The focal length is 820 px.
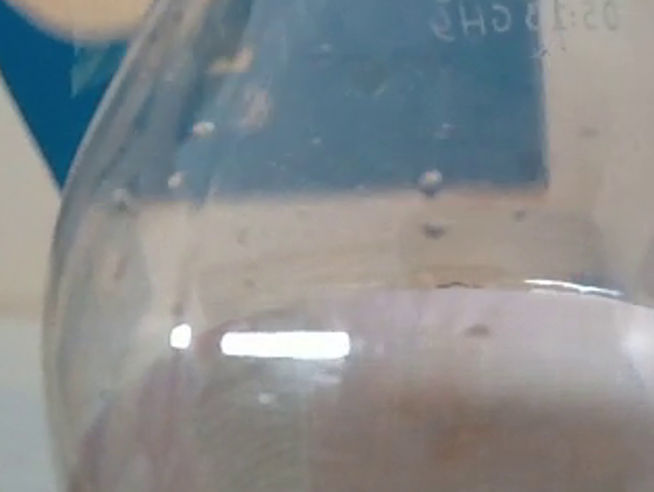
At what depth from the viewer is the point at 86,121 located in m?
0.681

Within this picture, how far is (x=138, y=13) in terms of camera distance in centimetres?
60.7

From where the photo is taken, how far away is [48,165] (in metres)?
0.720

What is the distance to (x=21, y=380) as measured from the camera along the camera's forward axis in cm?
76.4

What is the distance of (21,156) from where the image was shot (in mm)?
721

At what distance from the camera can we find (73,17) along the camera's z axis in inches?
24.51
